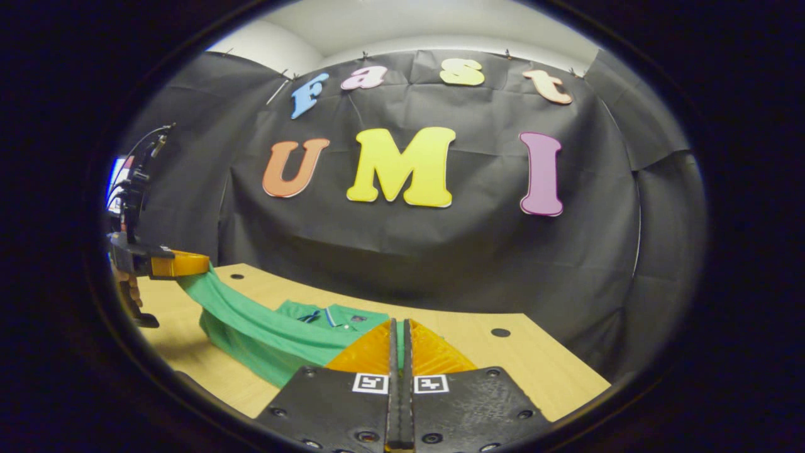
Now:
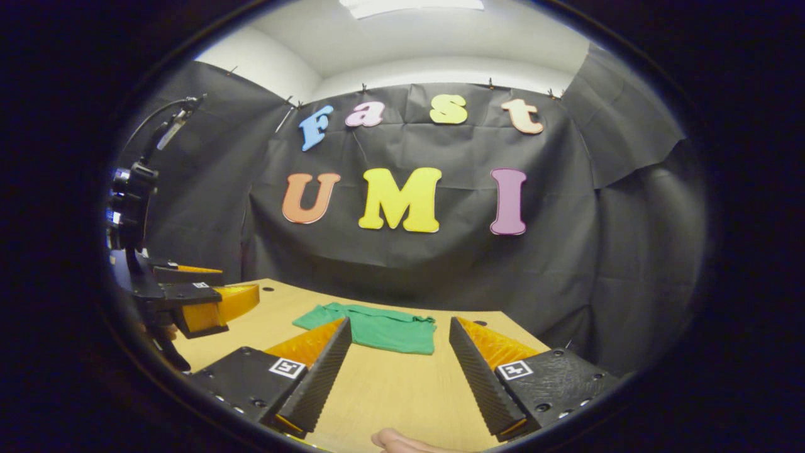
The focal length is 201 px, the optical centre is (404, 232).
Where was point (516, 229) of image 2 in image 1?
[552, 209]
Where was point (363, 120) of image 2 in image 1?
[361, 83]
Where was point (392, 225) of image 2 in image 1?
[390, 197]
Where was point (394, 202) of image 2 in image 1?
[393, 167]
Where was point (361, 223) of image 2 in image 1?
[350, 194]
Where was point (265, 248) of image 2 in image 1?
[244, 228]
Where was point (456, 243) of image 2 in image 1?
[475, 223]
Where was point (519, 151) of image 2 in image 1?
[548, 119]
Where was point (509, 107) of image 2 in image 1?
[531, 76]
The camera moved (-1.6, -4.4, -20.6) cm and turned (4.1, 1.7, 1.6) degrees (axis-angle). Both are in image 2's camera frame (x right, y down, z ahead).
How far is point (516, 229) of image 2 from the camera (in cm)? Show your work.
In image 1: (552, 209)
Lens distortion: too large to triangulate
Depth by eye ≈ 70.9 cm
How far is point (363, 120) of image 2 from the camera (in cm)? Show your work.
In image 1: (361, 83)
Lens distortion: too large to triangulate
Depth by eye ≈ 93.9 cm
